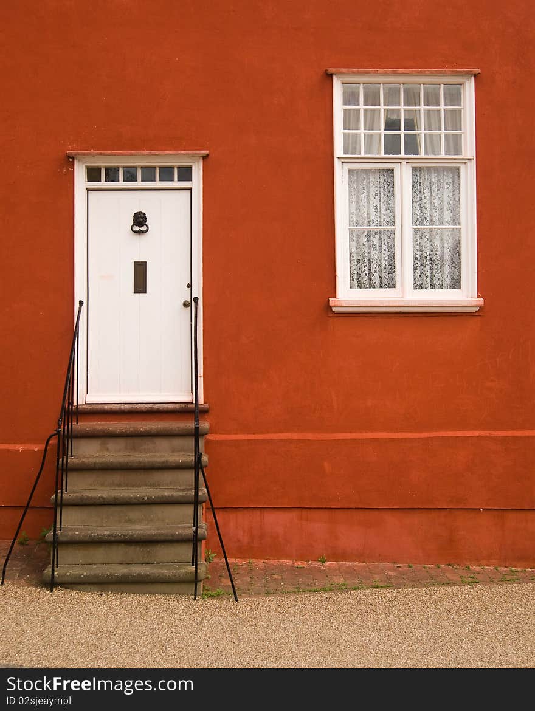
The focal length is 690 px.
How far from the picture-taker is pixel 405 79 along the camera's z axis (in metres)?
6.26

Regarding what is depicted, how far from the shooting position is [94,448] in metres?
5.78

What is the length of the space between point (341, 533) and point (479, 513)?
1.24m

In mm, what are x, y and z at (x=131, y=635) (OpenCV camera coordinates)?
(-853, 1761, 4312)

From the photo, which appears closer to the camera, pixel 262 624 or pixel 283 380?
pixel 262 624

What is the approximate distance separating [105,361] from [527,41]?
4.82 meters

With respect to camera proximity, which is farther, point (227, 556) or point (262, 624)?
point (227, 556)

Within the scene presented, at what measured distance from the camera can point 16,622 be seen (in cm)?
448

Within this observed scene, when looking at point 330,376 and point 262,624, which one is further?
point 330,376

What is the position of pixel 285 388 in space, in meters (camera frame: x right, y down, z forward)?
(0.16, 0.30, 6.15)

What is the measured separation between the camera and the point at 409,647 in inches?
169

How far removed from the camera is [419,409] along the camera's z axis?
242 inches

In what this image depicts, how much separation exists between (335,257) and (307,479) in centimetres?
199

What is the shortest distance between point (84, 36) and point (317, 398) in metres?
3.84

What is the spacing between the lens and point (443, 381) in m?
6.17

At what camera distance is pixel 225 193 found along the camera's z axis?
6.18 m

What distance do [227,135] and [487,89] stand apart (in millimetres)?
2403

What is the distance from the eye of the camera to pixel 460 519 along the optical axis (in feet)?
19.9

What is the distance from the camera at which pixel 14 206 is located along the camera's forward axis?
614 cm

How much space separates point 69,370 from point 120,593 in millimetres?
1769

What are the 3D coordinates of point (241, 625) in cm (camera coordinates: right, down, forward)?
(-17, 178, 455)
